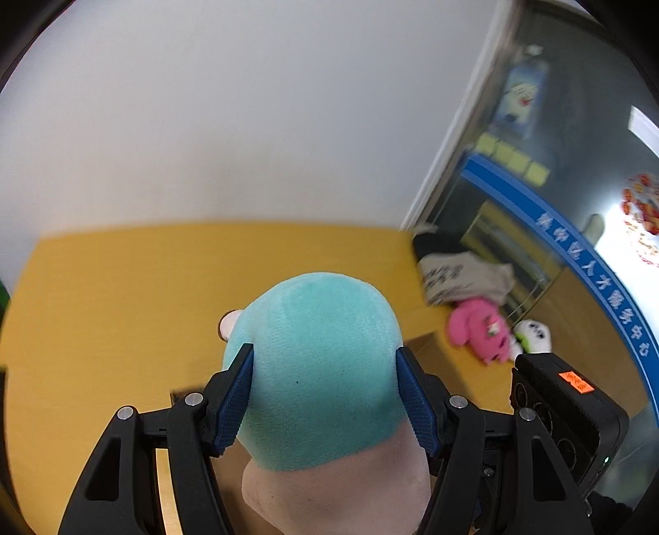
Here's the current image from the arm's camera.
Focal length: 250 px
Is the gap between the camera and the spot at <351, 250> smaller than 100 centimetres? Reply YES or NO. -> YES
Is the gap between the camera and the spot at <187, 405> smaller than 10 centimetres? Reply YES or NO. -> YES
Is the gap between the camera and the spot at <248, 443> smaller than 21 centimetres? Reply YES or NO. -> YES
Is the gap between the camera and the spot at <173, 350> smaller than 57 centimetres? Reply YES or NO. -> YES
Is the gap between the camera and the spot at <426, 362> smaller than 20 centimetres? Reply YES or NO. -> NO
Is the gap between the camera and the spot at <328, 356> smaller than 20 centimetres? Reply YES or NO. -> YES
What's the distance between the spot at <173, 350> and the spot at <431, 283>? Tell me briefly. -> Roughly 66.3 centimetres.
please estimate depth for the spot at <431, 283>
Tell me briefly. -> Estimated at 69.5 centimetres.
